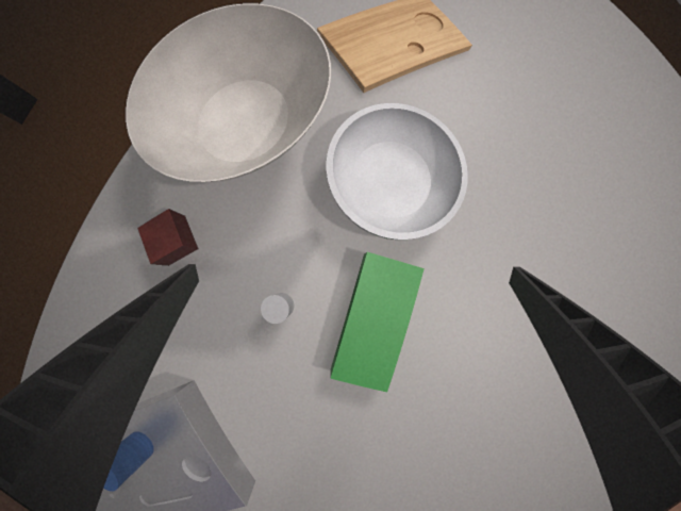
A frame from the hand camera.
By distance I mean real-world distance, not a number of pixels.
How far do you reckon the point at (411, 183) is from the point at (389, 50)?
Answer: About 11.4cm
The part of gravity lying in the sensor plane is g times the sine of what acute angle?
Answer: About 4°
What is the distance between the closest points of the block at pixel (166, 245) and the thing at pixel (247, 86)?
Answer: About 2.8cm
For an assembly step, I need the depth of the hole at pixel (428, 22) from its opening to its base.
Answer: About 0.3cm
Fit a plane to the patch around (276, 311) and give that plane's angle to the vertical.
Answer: About 90°
